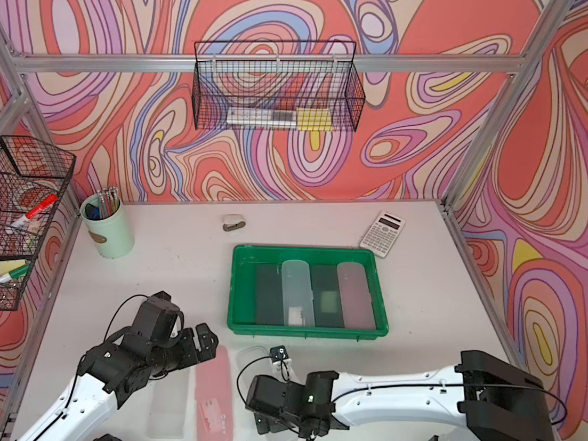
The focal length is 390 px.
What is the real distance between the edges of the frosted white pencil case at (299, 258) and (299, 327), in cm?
19.5
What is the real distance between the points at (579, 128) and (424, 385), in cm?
66.6
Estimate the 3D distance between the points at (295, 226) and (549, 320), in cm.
64.2
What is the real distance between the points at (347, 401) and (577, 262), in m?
0.606
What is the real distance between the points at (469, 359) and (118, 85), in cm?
93.9
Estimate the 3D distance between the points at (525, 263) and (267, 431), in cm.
72.9
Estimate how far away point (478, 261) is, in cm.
113.1
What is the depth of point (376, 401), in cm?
53.0
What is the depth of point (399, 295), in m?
1.016
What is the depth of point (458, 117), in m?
1.050
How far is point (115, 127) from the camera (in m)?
1.066
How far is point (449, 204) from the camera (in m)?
1.257
